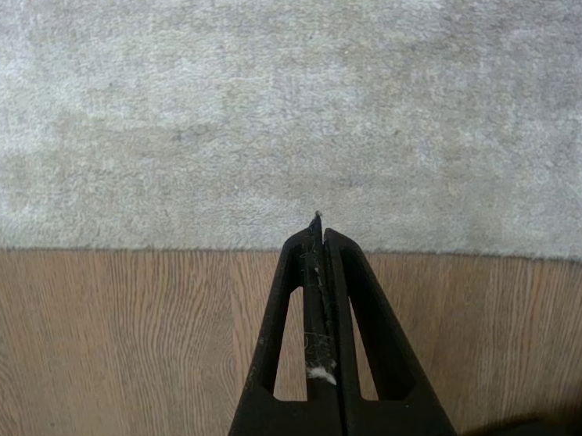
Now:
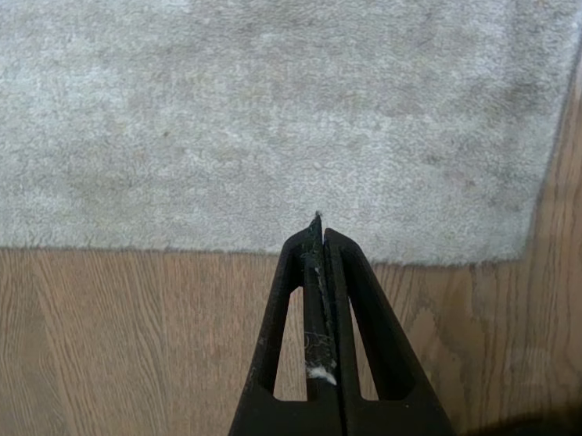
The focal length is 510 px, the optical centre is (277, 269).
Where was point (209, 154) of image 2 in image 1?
[438, 153]
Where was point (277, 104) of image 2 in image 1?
[516, 102]
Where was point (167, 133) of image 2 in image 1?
[397, 131]
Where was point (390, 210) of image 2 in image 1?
out of view
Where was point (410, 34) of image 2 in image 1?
out of view
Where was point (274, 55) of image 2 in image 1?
[521, 51]
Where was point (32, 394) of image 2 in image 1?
[207, 400]
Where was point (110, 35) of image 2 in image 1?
[354, 32]
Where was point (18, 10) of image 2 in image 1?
[262, 7]
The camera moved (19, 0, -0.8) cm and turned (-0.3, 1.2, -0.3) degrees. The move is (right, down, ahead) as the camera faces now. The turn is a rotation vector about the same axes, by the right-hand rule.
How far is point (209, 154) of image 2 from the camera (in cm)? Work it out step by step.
Match in image 1: (438, 153)
Lens distortion: small
Without the rotation = (438, 153) rotated by (0.3, -1.2, 0.3) degrees = (427, 152)
Shift in x = 427 - 209 = 218 px
Pixels from centre = 427 - 277 = 150 px
Depth = (focal length × move right - pixels from centre × move ahead) / shift = (510 × 19 - 150 × (-0.8)) / 218 = (9690 - (-120)) / 218 = 9810 / 218 = 45.0 cm
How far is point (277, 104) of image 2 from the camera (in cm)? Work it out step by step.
Match in image 1: (516, 102)
Lens distortion: small
Without the rotation = (516, 102) rotated by (0.3, -1.2, 0.3) degrees = (504, 102)
Shift in x = 504 - 277 = 227 px
Pixels from centre = 504 - 277 = 227 px
Depth = (focal length × move right - pixels from centre × move ahead) / shift = (510 × 19 - 227 × (-0.8)) / 227 = (9690 - (-181.6)) / 227 = 9871.6 / 227 = 43.5 cm
